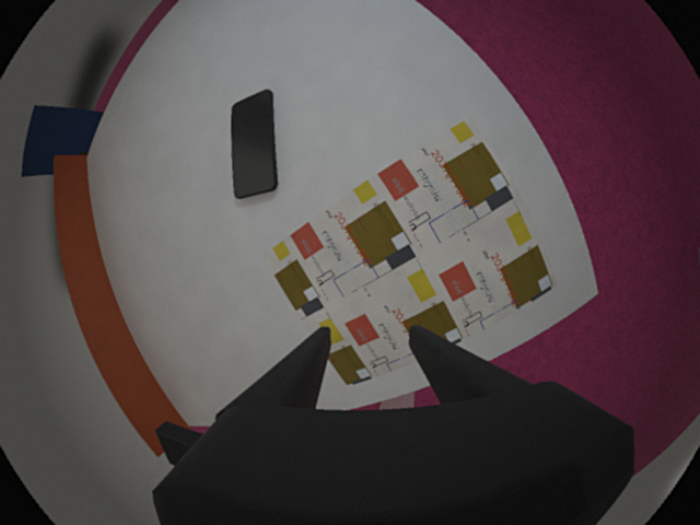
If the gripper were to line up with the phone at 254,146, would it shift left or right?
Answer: left
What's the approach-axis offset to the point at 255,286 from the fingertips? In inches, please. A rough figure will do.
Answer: 7 inches
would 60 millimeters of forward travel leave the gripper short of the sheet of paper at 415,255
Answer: yes
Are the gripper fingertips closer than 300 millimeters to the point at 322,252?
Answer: yes
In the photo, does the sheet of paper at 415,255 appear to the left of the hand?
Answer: no
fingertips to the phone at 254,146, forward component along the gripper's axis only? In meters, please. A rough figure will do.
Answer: 0.12 meters
